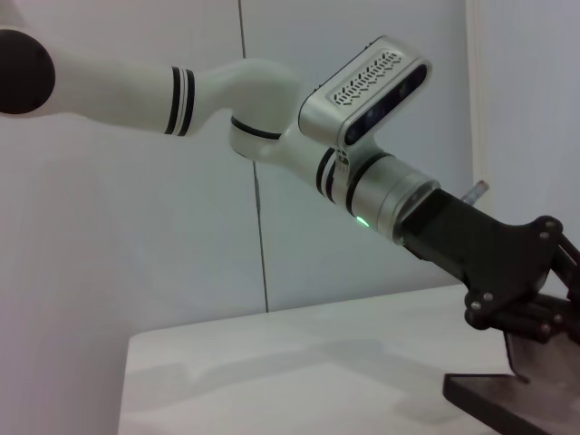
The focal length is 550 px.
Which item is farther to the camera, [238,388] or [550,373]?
[238,388]

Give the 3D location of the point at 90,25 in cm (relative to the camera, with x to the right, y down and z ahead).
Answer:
(-26.1, -24.6, 70.4)

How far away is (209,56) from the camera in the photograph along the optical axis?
0.748 metres

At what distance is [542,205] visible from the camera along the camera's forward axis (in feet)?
2.596

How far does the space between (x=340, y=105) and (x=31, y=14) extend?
0.500 meters

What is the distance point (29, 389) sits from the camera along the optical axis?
30.02 inches

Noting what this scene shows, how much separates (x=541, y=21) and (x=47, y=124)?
2.192 feet

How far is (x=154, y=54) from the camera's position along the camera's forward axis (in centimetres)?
72.9

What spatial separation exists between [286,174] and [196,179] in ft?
0.433

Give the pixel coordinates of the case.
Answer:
(508, 400)

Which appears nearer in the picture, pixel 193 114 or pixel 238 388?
pixel 193 114

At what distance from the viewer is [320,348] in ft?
2.174

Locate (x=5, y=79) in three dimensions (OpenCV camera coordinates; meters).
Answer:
(-0.192, -0.093, 0.366)

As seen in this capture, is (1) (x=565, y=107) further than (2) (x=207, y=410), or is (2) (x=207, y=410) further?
(1) (x=565, y=107)

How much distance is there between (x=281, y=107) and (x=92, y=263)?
0.417m

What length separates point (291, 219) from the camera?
82.7 cm

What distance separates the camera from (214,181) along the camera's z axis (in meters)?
0.785

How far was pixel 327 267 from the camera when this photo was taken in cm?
86.1
